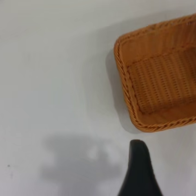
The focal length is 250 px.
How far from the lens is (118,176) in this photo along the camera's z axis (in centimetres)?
9.3

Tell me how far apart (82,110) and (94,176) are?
0.145 metres

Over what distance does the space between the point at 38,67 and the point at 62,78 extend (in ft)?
0.199

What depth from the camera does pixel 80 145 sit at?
1.803 ft

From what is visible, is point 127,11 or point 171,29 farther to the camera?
point 127,11

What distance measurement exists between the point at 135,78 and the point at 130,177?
1.569ft

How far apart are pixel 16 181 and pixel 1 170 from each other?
0.040 metres

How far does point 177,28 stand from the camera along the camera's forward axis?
497mm

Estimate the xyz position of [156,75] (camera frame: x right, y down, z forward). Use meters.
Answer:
(0.132, -0.050, 0.563)

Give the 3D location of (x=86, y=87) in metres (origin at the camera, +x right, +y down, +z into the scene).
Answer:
(-0.026, -0.024, 0.570)

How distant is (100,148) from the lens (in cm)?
55.2

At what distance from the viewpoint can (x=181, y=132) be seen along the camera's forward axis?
56.8 cm

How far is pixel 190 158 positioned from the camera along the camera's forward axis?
0.560m

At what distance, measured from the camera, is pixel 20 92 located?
55.9 centimetres

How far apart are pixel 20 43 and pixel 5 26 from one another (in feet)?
0.171

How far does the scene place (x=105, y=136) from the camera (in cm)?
55.6

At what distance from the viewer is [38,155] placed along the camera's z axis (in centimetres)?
54.1

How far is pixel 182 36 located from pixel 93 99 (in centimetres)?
23.3

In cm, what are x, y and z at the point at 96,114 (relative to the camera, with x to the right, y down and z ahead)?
(-0.3, 3.8, 56.2)
